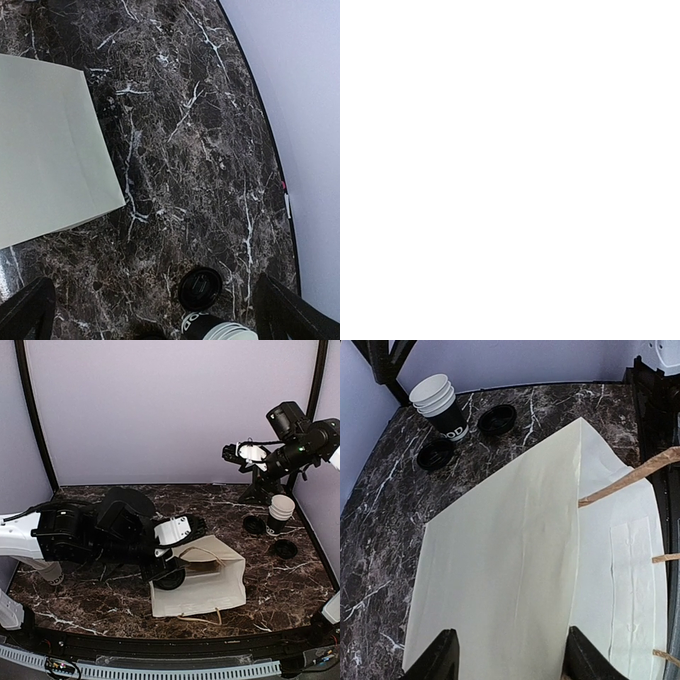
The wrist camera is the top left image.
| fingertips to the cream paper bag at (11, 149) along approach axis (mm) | 144 |
